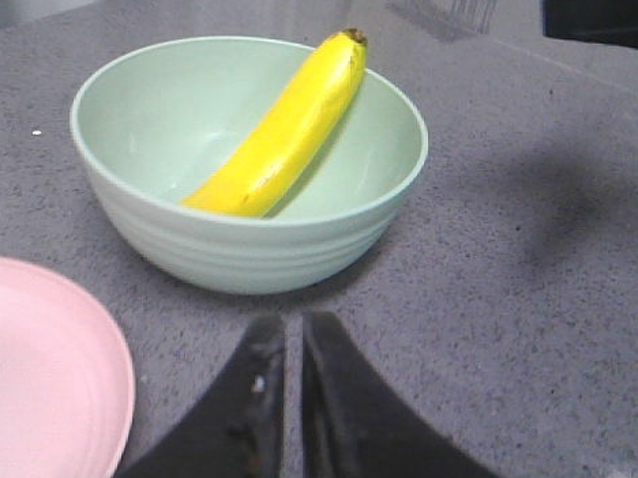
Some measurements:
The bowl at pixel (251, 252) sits 0.309 meters from the camera.
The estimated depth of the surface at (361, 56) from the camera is 0.414 meters.
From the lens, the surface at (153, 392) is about 0.340 meters away.
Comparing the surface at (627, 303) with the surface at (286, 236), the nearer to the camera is the surface at (286, 236).
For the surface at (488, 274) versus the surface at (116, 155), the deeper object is the surface at (488, 274).
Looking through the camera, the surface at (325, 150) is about 0.439 meters away.
